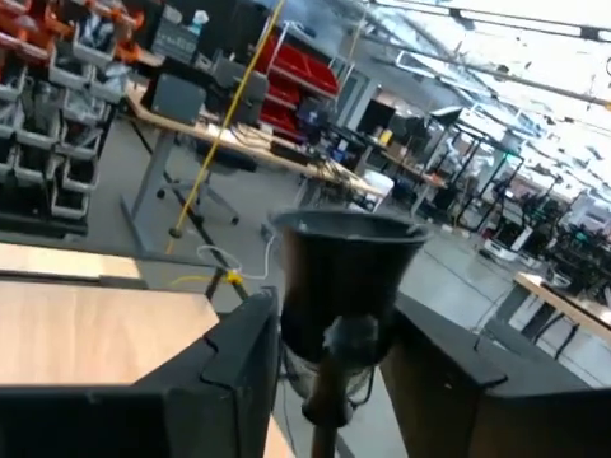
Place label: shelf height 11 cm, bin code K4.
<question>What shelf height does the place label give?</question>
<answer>The place label gives a shelf height of 11 cm.</answer>
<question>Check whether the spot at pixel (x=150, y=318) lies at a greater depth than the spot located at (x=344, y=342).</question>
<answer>yes</answer>
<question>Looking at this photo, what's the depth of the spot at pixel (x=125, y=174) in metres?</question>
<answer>3.09m</answer>
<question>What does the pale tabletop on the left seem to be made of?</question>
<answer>It seems to be made of light-coloured wood.</answer>
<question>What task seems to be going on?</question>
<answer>Holding or moving a black object</answer>
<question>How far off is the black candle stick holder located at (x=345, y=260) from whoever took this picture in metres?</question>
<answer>0.08m</answer>
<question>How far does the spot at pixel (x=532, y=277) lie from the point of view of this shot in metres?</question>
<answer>2.29m</answer>
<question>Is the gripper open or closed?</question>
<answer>Closed around an object</answer>
